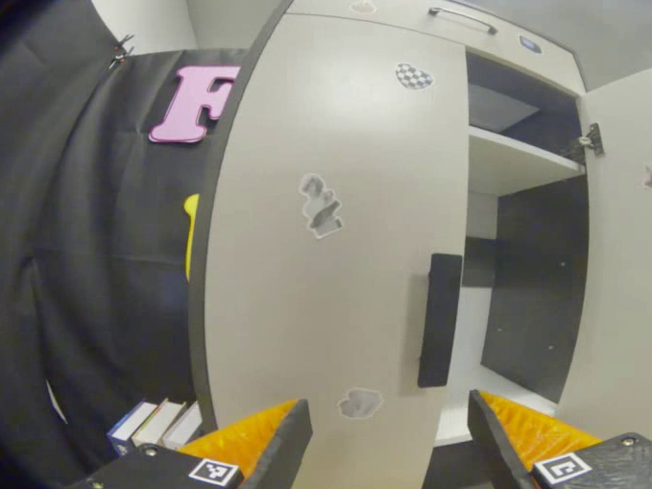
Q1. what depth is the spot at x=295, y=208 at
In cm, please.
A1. About 31.9 centimeters from the camera.

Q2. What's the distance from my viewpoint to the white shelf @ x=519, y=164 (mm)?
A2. Its depth is about 410 millimeters.

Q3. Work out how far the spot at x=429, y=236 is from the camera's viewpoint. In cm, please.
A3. Maybe 33.0 centimeters.

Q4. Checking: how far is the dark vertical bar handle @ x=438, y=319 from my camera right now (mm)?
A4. 287 millimeters or so.

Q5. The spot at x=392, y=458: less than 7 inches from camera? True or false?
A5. False.

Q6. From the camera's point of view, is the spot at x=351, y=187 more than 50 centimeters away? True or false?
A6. False.

